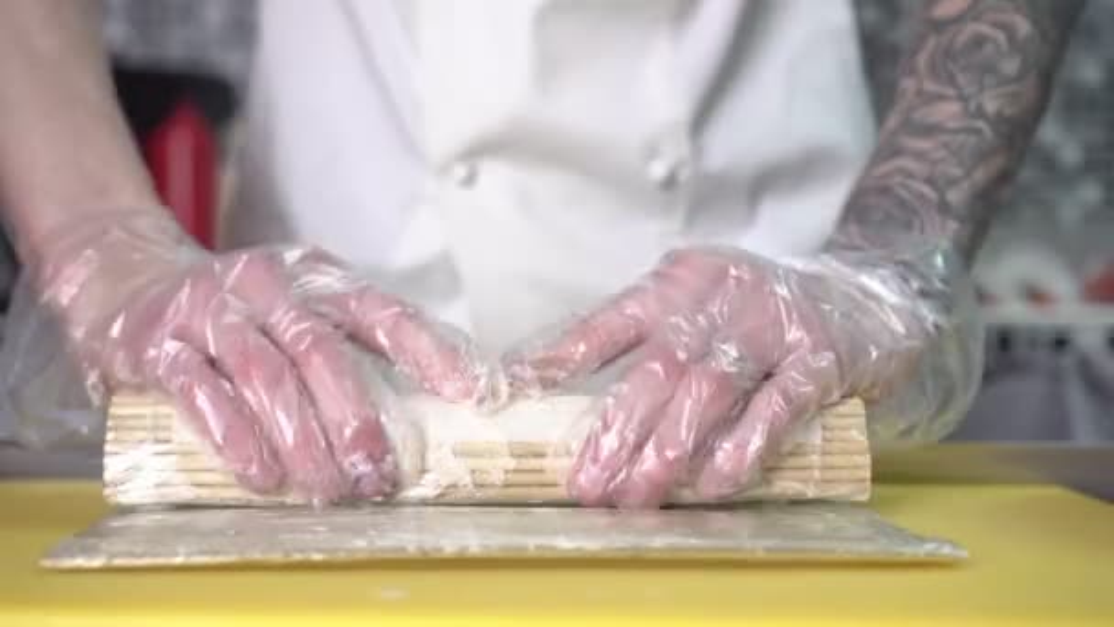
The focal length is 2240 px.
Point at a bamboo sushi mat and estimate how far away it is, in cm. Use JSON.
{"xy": [462, 455], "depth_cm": 72.3}
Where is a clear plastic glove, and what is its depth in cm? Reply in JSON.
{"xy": [742, 363], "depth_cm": 74.1}
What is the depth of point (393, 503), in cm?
72.3
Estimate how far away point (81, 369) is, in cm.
79.7
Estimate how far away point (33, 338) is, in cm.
82.9
